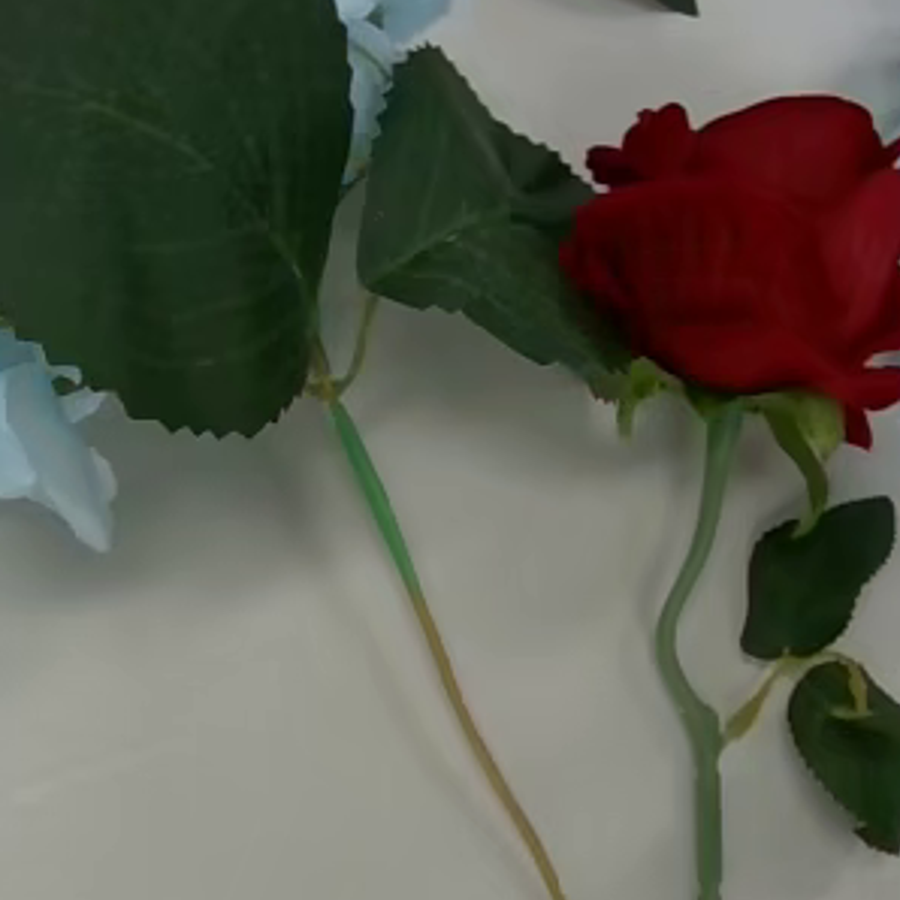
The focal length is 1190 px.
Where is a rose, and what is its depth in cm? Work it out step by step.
Pixel: (771, 243)
Opposite edges: (711, 388), (816, 99)
Size in pixels = √((816 - 711)² + (388 - 99)²) = 307 px
Actual size ≈ 6.2 cm
Depth = focal length × actual size / size in pixels = 1190 × 6.2 / 307 = 24.0 cm
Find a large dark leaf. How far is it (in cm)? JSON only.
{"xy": [152, 143], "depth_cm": 18.8}
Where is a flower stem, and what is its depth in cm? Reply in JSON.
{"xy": [723, 430], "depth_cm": 29.3}
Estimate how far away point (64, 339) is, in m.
0.182
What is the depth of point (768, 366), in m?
0.247
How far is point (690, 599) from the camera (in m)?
0.293
